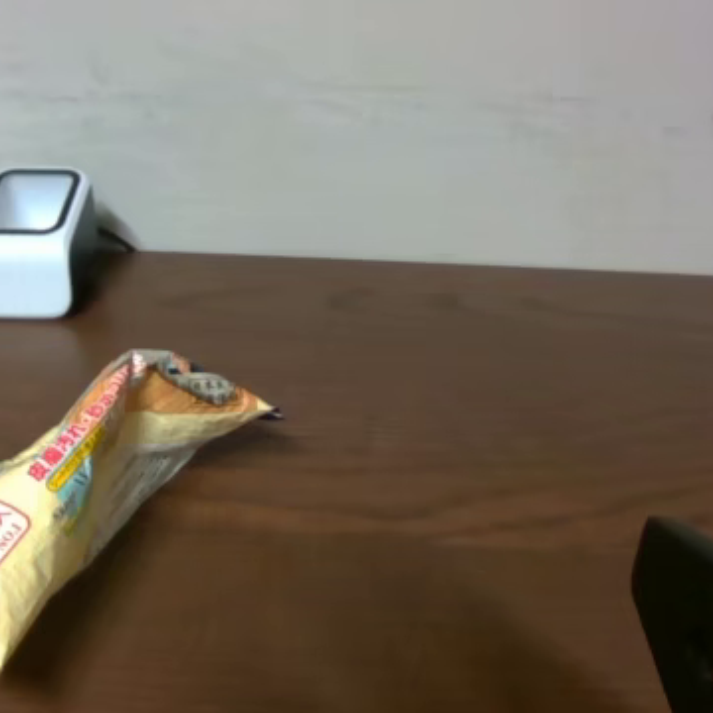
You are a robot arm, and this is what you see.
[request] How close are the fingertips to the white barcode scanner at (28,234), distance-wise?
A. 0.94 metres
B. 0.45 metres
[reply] B.
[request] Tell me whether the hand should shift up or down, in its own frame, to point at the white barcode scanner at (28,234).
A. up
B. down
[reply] B.
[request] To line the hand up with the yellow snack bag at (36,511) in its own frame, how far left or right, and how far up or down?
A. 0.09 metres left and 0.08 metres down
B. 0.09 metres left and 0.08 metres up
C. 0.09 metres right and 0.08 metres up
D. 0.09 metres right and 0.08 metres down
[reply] A.
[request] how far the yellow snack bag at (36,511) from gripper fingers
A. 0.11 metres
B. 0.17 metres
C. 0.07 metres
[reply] B.
